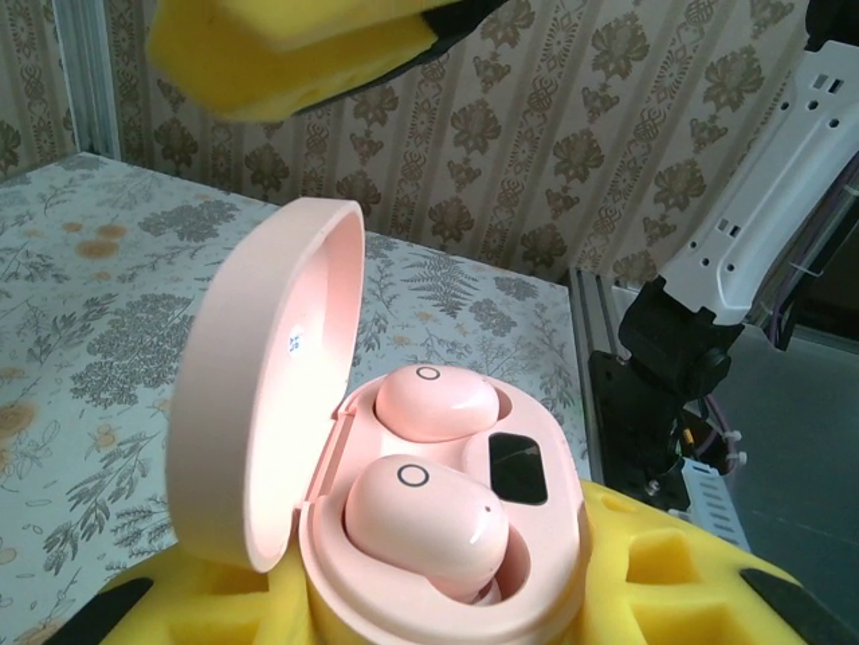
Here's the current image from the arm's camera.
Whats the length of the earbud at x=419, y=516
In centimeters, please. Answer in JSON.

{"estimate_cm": 2.0}

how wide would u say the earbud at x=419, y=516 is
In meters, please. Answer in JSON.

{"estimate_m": 0.013}

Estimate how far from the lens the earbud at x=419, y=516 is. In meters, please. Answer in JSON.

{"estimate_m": 0.061}

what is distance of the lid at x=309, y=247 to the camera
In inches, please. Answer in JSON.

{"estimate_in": 2.4}

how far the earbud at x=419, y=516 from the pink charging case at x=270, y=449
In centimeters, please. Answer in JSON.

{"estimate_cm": 2.3}

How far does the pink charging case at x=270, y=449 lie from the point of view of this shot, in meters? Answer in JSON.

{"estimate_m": 0.071}

